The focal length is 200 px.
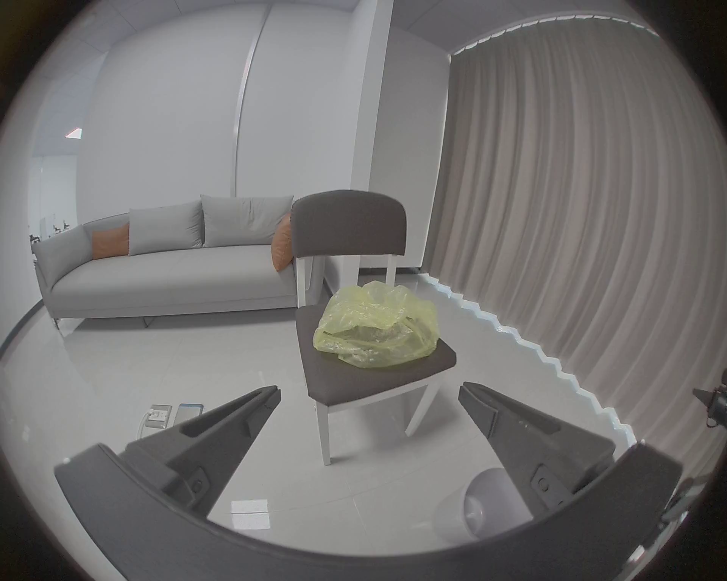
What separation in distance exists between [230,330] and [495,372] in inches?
64.45

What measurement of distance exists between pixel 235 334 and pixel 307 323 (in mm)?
819

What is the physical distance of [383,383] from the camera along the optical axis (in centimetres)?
38.8

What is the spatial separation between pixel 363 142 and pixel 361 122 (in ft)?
0.399

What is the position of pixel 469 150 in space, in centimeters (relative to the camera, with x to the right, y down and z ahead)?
(102.1, -137.7, 150.6)

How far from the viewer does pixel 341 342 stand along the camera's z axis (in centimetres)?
41.4

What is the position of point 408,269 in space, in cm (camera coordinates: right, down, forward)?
(53.6, -26.9, 233.1)

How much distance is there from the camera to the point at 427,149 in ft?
5.864

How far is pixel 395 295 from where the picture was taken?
0.498 metres

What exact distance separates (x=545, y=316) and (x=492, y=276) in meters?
0.545

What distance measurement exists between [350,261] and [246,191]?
1.138 m

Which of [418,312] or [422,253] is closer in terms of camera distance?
[418,312]

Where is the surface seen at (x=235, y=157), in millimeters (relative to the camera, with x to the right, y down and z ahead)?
(-1066, -1113, 1246)

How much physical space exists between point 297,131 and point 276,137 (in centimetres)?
18.8

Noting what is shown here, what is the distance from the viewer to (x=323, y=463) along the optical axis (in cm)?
51.8

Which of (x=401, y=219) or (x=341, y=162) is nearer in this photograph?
(x=401, y=219)

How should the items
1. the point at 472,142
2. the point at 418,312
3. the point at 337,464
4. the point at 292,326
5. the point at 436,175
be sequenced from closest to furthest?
the point at 418,312 → the point at 337,464 → the point at 292,326 → the point at 472,142 → the point at 436,175

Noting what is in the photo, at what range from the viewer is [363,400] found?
0.399m

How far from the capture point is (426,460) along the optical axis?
560mm

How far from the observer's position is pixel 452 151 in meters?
1.725

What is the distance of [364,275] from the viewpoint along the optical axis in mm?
2127

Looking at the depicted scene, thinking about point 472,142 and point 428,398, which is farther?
point 472,142

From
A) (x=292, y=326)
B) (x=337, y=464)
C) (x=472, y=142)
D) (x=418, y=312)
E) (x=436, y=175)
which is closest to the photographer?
(x=418, y=312)
